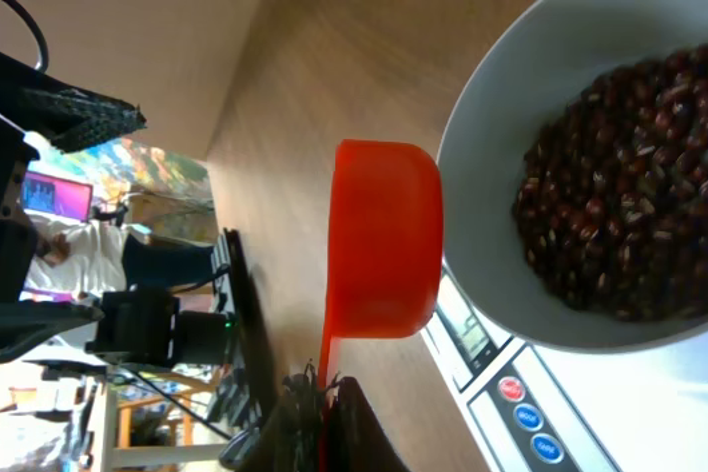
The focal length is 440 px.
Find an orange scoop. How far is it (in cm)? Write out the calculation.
Pixel: (386, 186)
Opposite edges: (329, 262), (440, 270)
Span in pixels = sqrt((440 - 329)^2 + (270 - 262)^2) = 111 px
Physical span: about 2.5 cm
Distance = focal length * physical span / span in pixels = 440 * 2.5 / 111 = 9.9 cm
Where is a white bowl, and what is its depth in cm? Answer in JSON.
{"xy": [573, 38], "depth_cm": 15.5}
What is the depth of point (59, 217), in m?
2.151
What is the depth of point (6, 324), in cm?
17.0
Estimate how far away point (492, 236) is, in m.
0.176
